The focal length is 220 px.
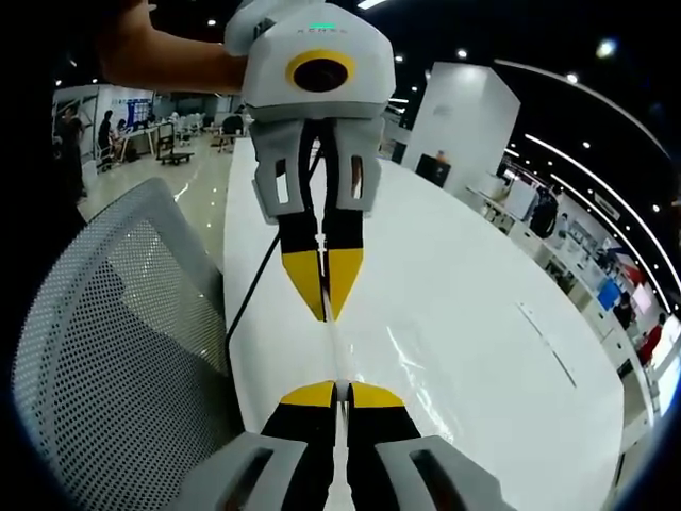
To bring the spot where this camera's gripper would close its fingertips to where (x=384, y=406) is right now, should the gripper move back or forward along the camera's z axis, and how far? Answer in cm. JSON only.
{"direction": "back", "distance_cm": 4.6}

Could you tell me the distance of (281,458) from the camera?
0.046 m

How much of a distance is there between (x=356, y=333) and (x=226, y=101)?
6258 mm

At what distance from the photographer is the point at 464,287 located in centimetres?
41.2

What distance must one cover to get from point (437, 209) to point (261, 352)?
848 mm

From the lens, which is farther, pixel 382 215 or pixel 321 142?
pixel 382 215

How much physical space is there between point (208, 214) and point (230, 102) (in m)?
4.277

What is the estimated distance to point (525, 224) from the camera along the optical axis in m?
1.609

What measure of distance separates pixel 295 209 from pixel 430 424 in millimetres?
241

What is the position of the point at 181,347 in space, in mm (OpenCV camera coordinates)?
(-162, 76, 178)

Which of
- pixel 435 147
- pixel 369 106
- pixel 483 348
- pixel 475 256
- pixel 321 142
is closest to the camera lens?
pixel 369 106

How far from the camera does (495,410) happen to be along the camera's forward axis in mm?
204

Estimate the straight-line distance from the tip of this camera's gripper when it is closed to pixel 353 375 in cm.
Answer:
10.7

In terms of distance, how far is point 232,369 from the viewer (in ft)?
0.618

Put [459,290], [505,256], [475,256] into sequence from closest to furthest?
1. [459,290]
2. [475,256]
3. [505,256]

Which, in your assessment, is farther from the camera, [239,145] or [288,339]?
[239,145]

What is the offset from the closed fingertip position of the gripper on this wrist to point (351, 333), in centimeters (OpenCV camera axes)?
(0.2, 1.8, 13.6)

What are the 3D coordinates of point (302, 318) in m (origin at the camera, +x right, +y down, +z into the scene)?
(-0.045, 0.055, 0.262)

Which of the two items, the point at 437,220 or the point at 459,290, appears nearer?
the point at 459,290

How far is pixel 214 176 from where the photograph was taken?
2.742m

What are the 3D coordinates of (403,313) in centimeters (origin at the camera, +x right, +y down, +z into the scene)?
(9.1, 5.9, 31.2)

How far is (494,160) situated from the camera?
2.094 meters

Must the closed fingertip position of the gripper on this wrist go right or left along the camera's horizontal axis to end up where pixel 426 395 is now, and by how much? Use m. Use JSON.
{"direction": "right", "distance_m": 0.086}

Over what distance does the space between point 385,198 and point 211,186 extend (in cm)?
265.3

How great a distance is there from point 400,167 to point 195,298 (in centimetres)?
159.4

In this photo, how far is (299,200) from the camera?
0.416 feet

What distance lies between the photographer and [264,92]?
86 mm
